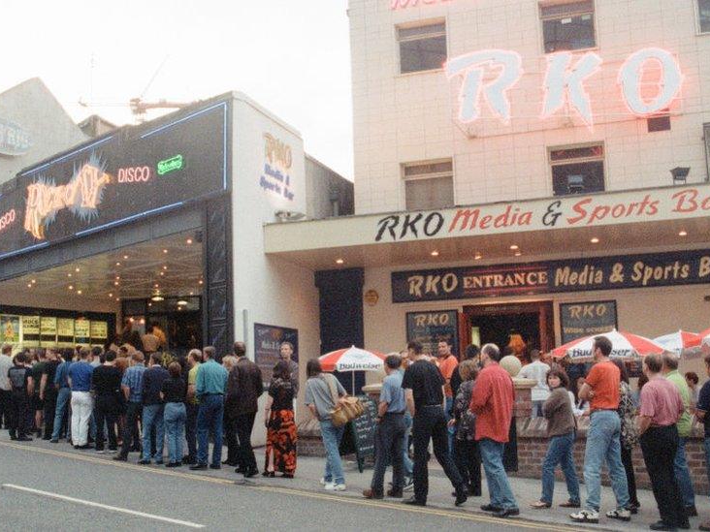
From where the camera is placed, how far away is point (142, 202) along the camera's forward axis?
1879cm

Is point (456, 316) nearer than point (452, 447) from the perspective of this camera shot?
No

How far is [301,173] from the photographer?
2000 cm

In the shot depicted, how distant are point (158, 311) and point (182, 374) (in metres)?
16.7

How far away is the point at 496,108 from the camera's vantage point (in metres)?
19.3

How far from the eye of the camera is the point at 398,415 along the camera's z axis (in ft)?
33.7

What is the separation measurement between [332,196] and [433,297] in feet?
13.4

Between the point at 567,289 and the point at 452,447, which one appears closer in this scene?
the point at 452,447

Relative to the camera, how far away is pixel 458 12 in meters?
20.3

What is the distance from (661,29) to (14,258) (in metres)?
18.5

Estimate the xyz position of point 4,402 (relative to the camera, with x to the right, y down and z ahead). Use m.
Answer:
(-7.89, 3.08, 18.19)

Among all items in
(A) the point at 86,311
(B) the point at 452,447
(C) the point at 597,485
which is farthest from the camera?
(A) the point at 86,311

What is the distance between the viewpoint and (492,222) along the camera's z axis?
16.6 meters

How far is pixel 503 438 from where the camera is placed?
934cm

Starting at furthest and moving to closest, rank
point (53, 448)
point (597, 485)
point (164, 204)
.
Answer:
point (164, 204)
point (53, 448)
point (597, 485)

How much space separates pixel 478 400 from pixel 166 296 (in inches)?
830

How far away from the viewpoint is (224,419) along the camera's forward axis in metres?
12.3

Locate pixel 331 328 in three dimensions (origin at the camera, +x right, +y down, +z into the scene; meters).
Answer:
(-0.61, 1.61, 20.74)

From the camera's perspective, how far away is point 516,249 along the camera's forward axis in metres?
18.6

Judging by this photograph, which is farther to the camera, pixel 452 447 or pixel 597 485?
pixel 452 447

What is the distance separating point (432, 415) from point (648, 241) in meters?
10.1

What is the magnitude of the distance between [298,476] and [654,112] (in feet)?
38.7

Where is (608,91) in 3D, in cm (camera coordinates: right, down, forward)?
(588, -405, 1898)
